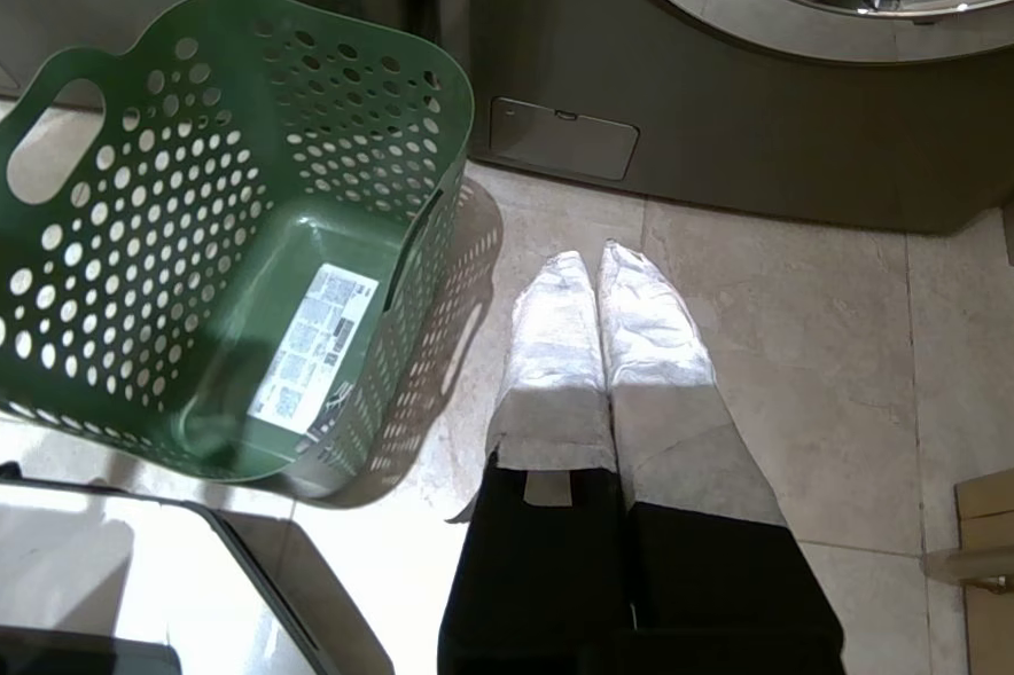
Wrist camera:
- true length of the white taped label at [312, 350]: 19.2 cm
